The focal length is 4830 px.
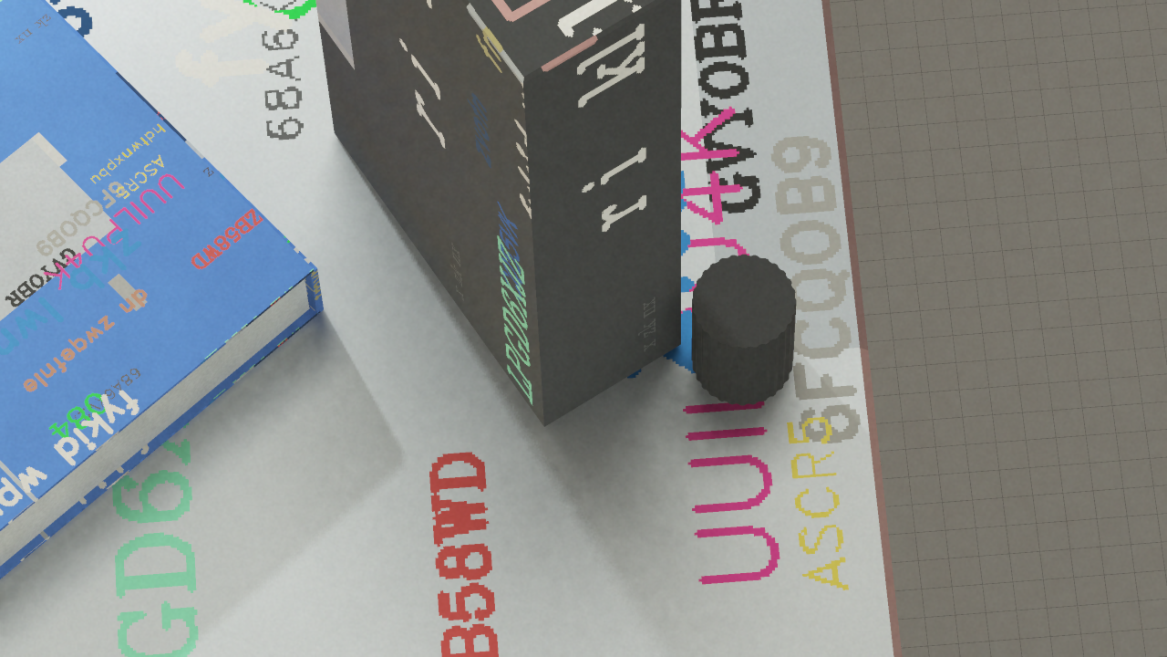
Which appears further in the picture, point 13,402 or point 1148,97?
point 1148,97

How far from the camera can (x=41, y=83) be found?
1096 millimetres

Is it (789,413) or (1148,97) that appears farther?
(1148,97)

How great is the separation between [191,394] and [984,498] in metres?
0.873

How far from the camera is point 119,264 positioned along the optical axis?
3.532 ft

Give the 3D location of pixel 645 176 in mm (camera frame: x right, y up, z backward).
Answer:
(13, 32, -1003)

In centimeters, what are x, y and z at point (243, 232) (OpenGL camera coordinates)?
(-7.6, 2.2, -107.9)

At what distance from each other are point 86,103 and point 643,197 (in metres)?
0.152

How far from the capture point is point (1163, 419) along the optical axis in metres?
1.929

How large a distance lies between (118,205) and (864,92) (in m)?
0.940

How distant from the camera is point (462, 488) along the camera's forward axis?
1.077 metres

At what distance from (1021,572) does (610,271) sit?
892 mm

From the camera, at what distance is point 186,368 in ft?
3.496

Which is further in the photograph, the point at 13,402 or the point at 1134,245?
the point at 1134,245

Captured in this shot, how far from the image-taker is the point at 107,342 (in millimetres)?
1069

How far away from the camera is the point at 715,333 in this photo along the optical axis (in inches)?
41.65

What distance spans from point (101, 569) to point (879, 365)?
90.1cm

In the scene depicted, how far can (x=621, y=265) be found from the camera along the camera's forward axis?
1.033 metres

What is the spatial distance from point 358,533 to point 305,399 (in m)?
0.035

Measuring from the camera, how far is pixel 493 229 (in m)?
1.022

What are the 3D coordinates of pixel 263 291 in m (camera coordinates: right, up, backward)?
(-0.071, 0.008, -1.073)
